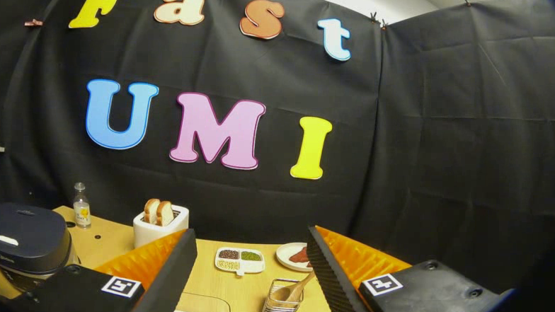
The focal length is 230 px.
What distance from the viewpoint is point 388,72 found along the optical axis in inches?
44.36

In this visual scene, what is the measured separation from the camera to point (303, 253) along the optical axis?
2.470 feet

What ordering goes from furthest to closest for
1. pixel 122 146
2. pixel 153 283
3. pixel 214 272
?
pixel 122 146, pixel 214 272, pixel 153 283

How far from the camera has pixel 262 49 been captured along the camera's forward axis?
0.911 metres

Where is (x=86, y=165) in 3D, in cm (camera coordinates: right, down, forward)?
(-75.8, 7.3, 67.6)

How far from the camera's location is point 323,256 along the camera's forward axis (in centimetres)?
11.4

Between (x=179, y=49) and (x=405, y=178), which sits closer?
(x=179, y=49)

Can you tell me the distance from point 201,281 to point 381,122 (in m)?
1.153

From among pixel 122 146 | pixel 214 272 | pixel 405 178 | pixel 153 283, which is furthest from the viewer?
pixel 405 178

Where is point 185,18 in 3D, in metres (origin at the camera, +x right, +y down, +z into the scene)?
(-0.398, -0.692, 0.773)

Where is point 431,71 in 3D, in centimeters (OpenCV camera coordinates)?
(80.9, -44.5, 88.8)

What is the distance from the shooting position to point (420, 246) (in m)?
0.776

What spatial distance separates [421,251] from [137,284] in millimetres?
1075

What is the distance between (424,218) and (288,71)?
3.202 ft

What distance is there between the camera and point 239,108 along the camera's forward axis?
0.882m

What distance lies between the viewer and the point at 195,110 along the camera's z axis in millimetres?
819

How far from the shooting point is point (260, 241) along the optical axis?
0.957 metres

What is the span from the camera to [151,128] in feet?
2.524

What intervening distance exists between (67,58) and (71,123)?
344mm

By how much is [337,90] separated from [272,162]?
0.512m

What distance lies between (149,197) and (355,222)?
1.003 metres

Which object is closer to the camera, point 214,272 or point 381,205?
point 214,272

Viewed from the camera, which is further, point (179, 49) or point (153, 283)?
point (179, 49)
